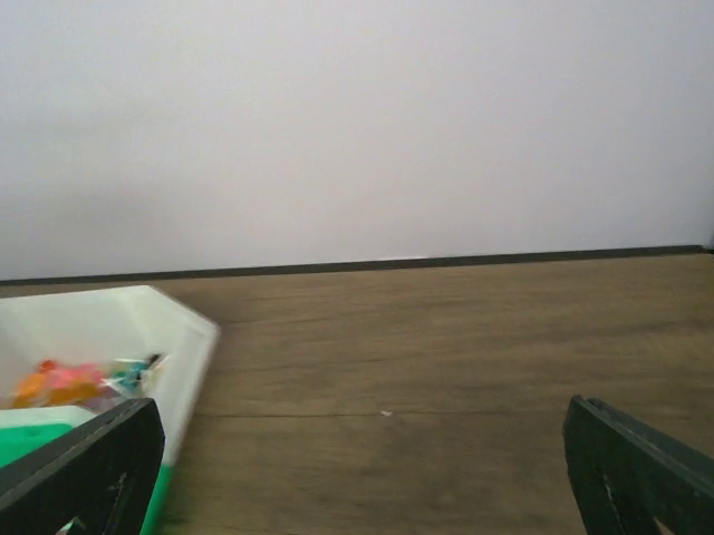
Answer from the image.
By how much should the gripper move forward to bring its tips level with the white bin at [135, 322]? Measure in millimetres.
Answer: 224 millimetres.
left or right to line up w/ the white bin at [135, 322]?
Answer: Left.
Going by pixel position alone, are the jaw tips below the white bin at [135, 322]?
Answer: Yes.
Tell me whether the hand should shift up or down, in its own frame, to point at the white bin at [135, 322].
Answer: Down.
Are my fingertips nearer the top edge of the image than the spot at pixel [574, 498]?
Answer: Yes.
